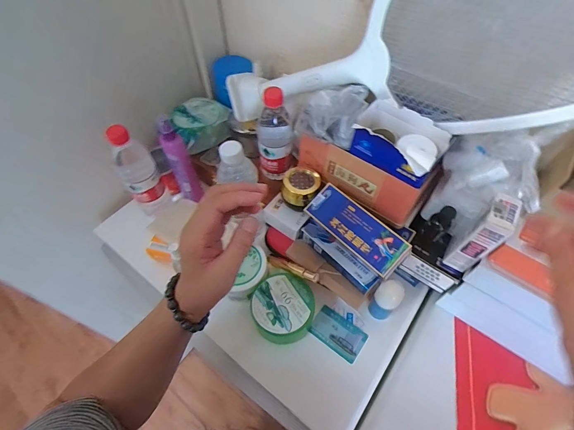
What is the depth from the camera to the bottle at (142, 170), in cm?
56.0
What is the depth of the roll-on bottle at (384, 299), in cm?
47.7
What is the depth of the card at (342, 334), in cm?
49.2
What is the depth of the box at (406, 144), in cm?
41.5
